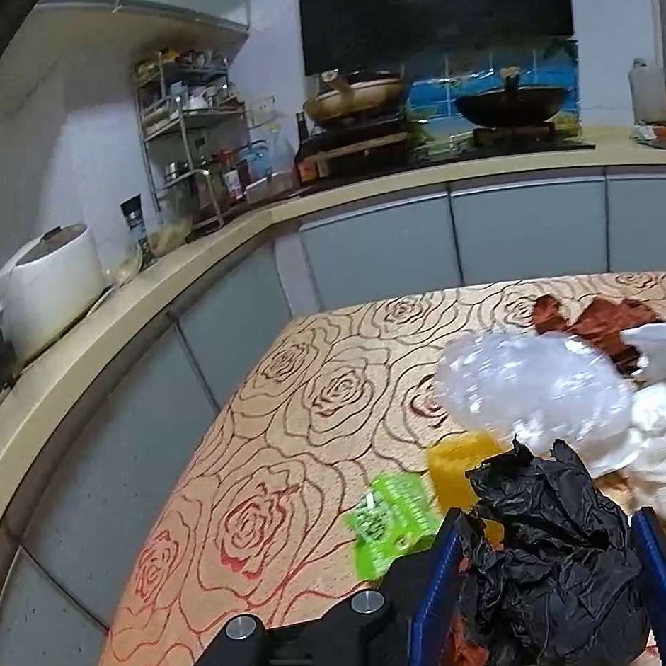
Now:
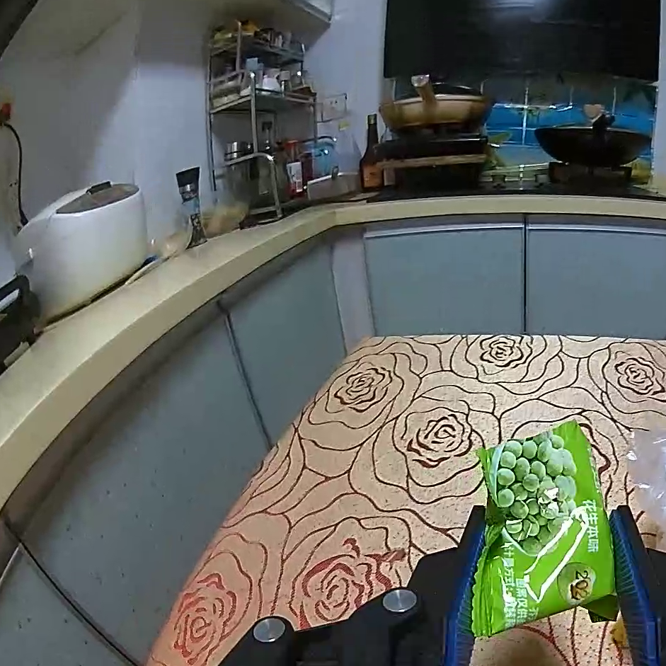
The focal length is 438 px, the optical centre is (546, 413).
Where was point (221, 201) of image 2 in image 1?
[167, 220]
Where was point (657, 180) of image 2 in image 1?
[588, 131]
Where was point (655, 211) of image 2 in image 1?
[576, 160]
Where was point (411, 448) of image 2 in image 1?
[315, 403]
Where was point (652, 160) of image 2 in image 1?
[579, 112]
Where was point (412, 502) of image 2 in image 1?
[310, 446]
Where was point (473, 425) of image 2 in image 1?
[368, 376]
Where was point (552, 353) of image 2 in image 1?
[448, 304]
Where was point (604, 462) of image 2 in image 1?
hidden
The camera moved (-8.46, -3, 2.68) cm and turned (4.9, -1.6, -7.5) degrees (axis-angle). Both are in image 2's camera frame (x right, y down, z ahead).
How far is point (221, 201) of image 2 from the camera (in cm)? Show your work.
Match in image 1: (167, 220)
Lens distortion: too large to triangulate
Depth by eye ≈ 80.4 cm
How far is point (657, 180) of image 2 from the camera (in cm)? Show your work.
Match in image 1: (588, 131)
Lens distortion: too large to triangulate
Depth by eye ≈ 132.6 cm
